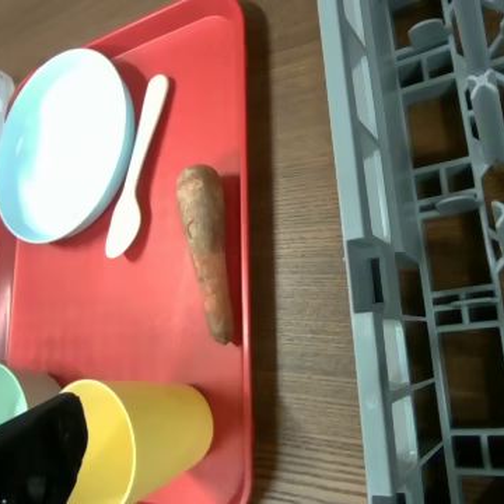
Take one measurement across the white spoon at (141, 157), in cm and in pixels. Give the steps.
Real span: about 15.5 cm
Edges: (117, 257), (162, 76)
Span in pixels = sqrt((162 - 117)^2 + (257 - 76)^2) = 187 px
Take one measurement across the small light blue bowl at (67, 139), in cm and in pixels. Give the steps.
Real span: about 18.3 cm
Edges: (36, 243), (95, 51)
Span in pixels = sqrt((95 - 36)^2 + (243 - 51)^2) = 201 px
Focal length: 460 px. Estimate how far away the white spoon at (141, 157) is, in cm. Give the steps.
Distance = focal length * real span / span in pixels = 460 * 15.5 / 187 = 38.1 cm
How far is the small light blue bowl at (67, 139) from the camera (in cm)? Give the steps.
Distance = focal length * real span / span in pixels = 460 * 18.3 / 201 = 41.9 cm
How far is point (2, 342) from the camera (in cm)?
43.3
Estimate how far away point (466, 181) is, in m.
0.256
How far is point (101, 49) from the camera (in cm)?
41.9
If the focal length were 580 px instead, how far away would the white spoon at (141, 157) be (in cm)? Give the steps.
Distance = focal length * real span / span in pixels = 580 * 15.5 / 187 = 48.1 cm
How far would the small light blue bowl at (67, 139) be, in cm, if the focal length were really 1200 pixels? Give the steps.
Distance = focal length * real span / span in pixels = 1200 * 18.3 / 201 = 109.3 cm
